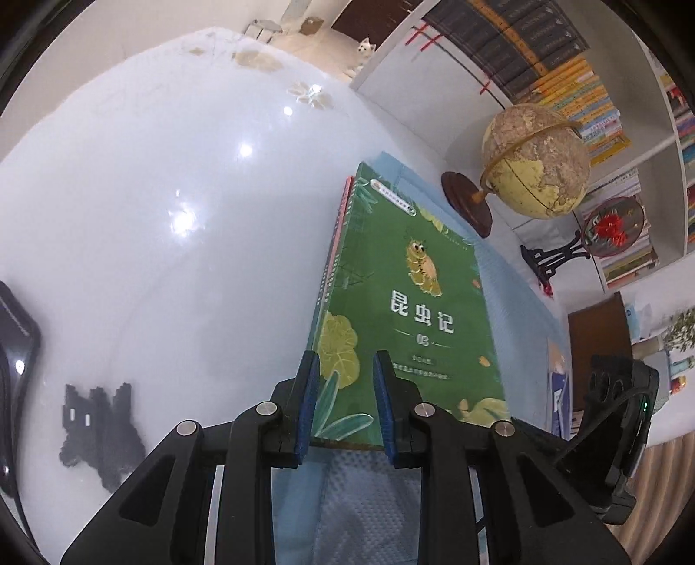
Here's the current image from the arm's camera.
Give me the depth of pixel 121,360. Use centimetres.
That's 12.2 cm.
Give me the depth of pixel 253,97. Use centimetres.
That's 25.4 cm.
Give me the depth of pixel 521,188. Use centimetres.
That's 28.5 cm.
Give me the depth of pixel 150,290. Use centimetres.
That's 14.6 cm.
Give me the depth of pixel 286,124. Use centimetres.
That's 26.2 cm.
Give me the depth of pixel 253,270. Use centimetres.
That's 18.7 cm.
